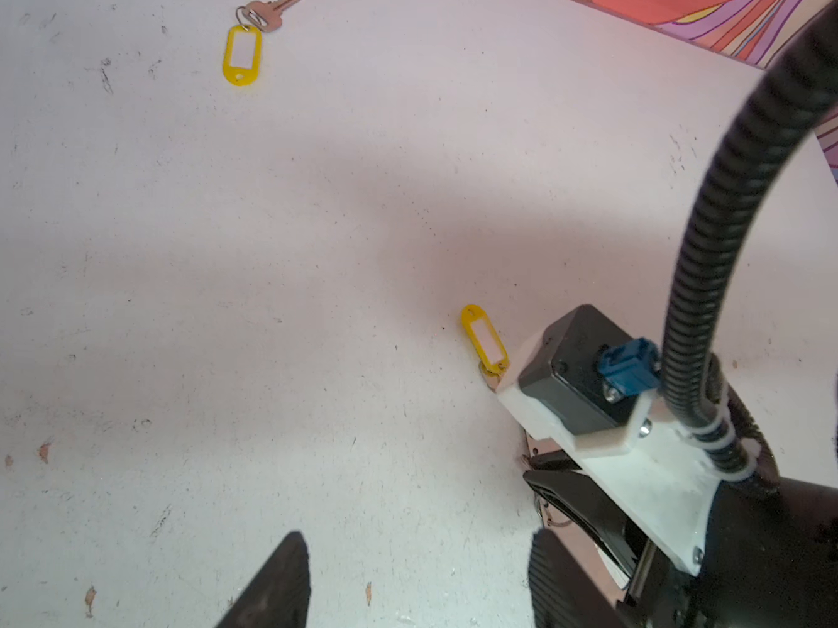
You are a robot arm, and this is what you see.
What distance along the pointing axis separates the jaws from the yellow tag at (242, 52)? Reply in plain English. Roughly 276 millimetres ahead of the tips.
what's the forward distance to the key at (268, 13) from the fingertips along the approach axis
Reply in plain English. It's 308 millimetres.
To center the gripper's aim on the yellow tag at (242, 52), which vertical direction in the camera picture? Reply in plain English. Nudge it up.
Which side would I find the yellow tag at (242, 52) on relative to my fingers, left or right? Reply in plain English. The answer is left.
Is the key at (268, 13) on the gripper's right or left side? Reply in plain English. Left, no doubt.
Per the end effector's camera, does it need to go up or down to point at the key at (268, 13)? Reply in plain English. Up in the wrist-cam view.
